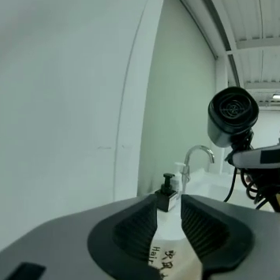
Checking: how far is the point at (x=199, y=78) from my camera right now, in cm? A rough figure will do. 110 centimeters
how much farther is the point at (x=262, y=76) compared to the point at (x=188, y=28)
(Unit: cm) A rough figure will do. 91 centimeters
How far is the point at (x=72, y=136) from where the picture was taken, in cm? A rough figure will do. 29 centimeters
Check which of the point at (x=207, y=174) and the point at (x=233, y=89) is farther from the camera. the point at (x=207, y=174)
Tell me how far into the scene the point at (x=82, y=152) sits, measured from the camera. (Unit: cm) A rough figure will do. 31 centimeters
